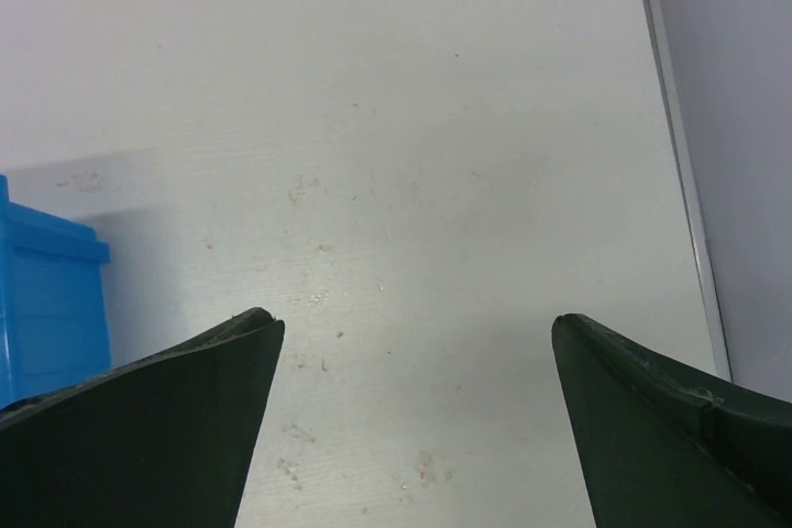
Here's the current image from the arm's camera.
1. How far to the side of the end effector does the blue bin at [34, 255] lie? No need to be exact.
left: 25 centimeters
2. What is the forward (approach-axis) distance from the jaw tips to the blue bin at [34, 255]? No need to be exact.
approximately 12 centimeters
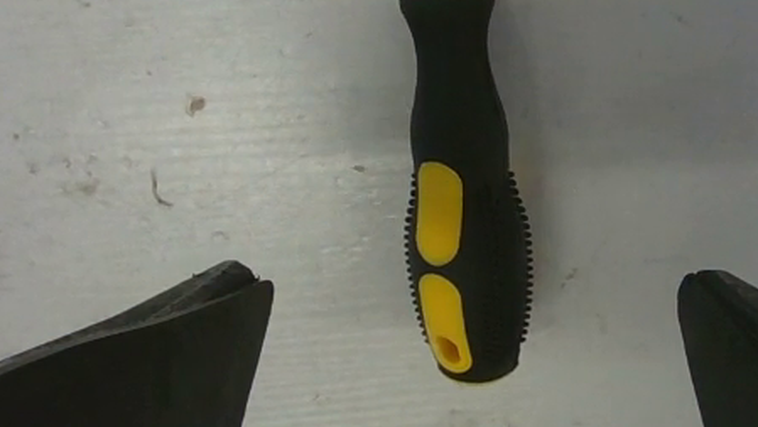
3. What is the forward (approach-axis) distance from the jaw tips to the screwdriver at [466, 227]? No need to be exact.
approximately 2 centimeters
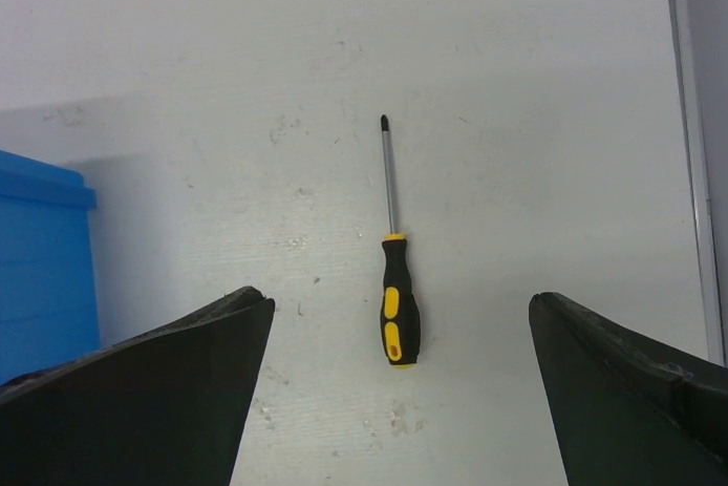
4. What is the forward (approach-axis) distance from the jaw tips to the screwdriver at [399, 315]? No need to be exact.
approximately 10 centimeters
